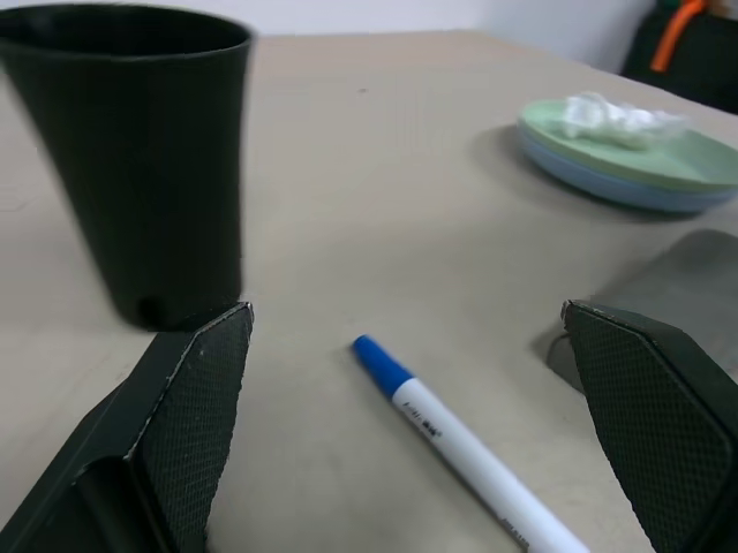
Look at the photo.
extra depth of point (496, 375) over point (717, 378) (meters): 0.123
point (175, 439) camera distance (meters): 0.065
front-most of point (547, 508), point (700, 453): point (700, 453)
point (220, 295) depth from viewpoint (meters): 0.194
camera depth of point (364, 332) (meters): 0.198
